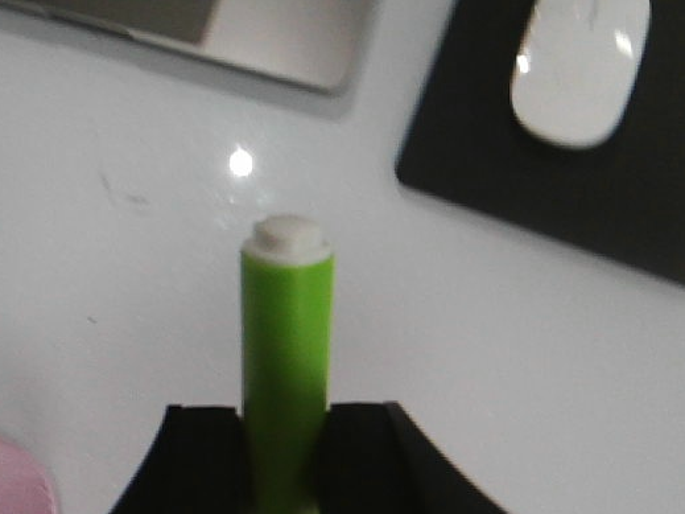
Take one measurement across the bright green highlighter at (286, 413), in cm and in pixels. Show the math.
Physical size ≈ 1.3 cm
Edge pixels: (244, 413), (324, 413)
Size in the image = 324 - 244 = 80 px
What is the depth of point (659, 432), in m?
0.309
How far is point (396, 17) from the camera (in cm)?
38.6
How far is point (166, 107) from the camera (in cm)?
37.3
